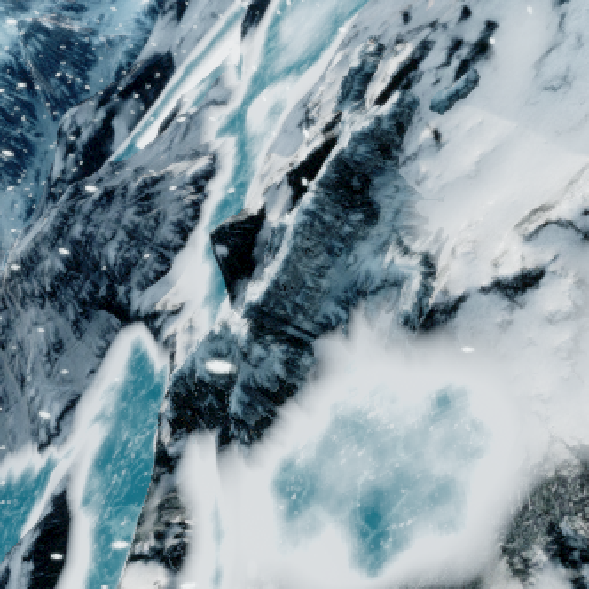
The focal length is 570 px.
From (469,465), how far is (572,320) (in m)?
1.21

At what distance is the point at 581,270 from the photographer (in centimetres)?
365

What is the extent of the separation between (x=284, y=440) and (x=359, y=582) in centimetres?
155

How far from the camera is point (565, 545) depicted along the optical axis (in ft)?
8.57

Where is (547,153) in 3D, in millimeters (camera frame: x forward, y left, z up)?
(4422, -1978, 1081)

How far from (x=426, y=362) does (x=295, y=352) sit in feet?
4.54

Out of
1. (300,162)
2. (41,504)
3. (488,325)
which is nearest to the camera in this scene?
(488,325)

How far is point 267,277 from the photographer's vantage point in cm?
594

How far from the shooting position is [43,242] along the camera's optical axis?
10472 millimetres

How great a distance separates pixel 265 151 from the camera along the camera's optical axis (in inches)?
342

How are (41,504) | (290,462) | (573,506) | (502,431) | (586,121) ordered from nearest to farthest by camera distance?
(573,506), (502,431), (586,121), (290,462), (41,504)

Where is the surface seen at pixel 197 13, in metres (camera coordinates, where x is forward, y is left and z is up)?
(15.53, 2.44, 7.17)

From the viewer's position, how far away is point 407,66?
603 cm

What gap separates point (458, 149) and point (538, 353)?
229 centimetres

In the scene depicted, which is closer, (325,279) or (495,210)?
(495,210)

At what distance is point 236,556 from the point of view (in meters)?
4.87

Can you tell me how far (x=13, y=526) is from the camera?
9569 millimetres

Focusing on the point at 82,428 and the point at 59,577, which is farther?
the point at 82,428

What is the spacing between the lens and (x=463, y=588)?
3.10 m

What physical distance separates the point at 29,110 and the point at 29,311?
13562 millimetres

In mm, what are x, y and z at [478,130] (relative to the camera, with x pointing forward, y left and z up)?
(5109, -1648, 1438)

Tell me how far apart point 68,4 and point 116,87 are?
7.33 meters

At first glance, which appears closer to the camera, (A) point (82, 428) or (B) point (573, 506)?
(B) point (573, 506)
